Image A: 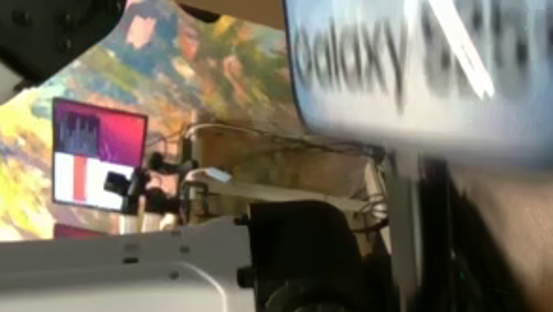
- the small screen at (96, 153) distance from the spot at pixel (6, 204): 0.48 metres.
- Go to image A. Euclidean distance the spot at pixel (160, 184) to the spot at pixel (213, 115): 0.53 metres.
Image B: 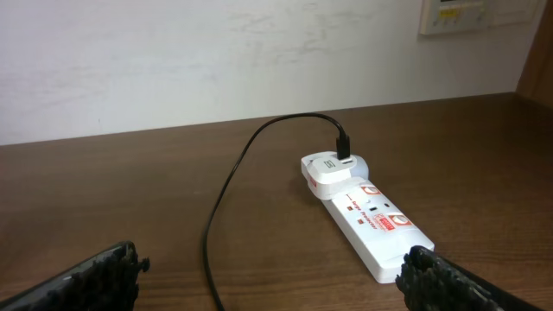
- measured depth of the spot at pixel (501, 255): 0.27 metres.
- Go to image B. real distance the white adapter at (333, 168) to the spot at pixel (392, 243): 0.10 metres.
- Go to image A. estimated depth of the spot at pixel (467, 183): 0.46 metres.
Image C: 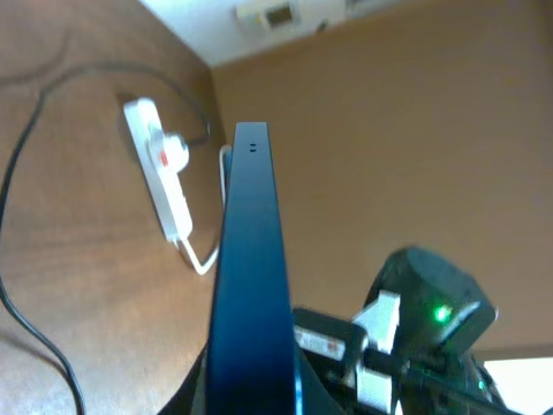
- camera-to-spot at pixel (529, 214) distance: 0.85 metres.
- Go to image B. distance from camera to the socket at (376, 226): 0.29 metres.
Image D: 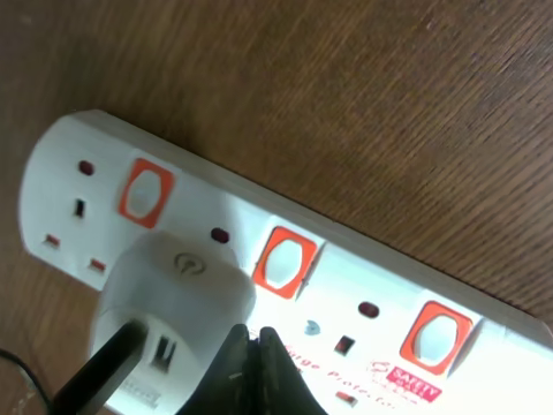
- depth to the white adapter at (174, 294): 0.10 metres.
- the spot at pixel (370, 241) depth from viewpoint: 0.14 metres.
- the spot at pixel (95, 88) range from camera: 0.15 metres.
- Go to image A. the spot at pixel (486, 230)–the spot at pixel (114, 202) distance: 2.30 metres.
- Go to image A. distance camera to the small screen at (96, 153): 2.53 metres.
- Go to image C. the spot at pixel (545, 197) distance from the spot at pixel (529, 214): 0.05 metres.
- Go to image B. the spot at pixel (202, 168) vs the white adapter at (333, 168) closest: The white adapter at (333, 168).
